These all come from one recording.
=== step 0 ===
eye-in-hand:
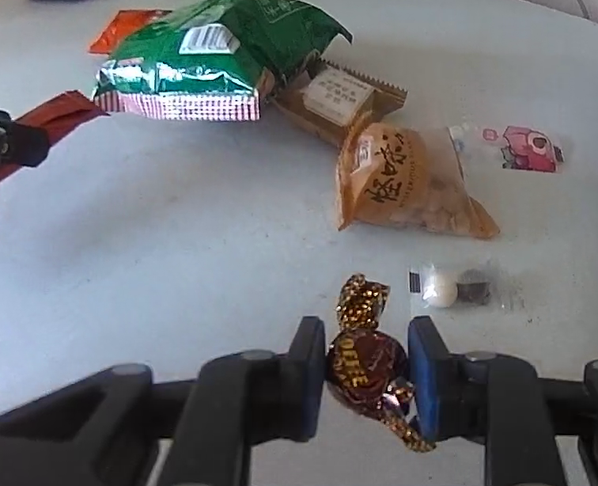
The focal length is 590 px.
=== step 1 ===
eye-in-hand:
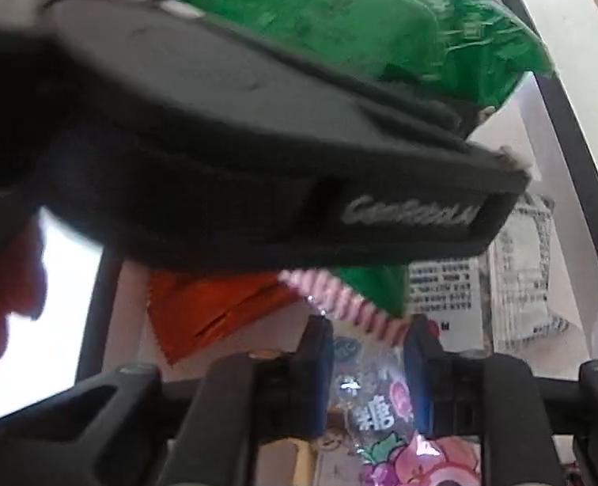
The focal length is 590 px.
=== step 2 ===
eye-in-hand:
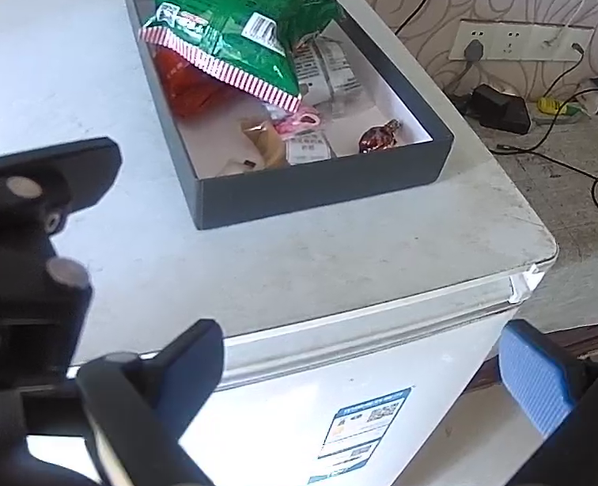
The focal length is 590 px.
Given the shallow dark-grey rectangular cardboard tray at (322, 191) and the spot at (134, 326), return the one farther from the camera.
The shallow dark-grey rectangular cardboard tray at (322, 191).
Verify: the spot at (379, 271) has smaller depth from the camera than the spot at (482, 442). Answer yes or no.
Yes.
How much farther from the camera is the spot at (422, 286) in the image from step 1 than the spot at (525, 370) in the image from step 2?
6.8 centimetres.
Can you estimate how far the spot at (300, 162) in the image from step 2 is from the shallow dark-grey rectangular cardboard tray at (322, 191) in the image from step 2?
2.3 centimetres.
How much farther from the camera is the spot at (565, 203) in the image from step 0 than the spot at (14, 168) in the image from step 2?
18.6 centimetres.
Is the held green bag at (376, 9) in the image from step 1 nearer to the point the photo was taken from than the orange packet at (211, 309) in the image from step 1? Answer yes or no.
Yes.
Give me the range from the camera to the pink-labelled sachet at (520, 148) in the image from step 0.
31.0 centimetres.
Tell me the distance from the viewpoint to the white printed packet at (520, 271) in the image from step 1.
17.9 centimetres.
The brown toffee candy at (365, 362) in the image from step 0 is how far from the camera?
13.0 centimetres.
